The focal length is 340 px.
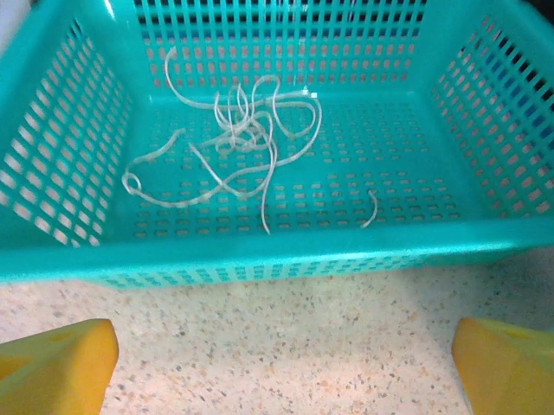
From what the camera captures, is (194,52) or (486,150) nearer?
(486,150)

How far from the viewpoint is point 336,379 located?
7.88 inches

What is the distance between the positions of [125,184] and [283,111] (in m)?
0.160

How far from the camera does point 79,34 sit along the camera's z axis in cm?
24.8

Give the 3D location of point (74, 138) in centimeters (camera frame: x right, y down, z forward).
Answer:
(-13.5, -4.8, 22.2)

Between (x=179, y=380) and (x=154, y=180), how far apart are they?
0.501ft

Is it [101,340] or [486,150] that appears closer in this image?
[101,340]

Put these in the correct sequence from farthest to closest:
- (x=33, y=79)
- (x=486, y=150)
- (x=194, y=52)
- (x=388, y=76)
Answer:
1. (x=388, y=76)
2. (x=194, y=52)
3. (x=486, y=150)
4. (x=33, y=79)

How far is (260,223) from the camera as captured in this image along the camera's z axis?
0.254 metres

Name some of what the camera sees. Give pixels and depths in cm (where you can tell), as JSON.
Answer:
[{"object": "whitish cables", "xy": [238, 130]}, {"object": "teal basket", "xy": [260, 259], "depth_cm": 12.9}]

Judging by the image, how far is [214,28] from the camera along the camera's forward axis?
29.0 cm

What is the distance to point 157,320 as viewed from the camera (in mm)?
216

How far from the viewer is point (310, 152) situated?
299 mm

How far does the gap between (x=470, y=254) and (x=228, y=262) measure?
15.2 cm

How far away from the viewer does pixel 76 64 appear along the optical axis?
23.8cm

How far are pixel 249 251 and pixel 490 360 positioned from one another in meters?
0.082

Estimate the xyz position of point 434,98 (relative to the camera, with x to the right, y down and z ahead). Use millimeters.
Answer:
(153, -109, 328)

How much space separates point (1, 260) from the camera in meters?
0.122
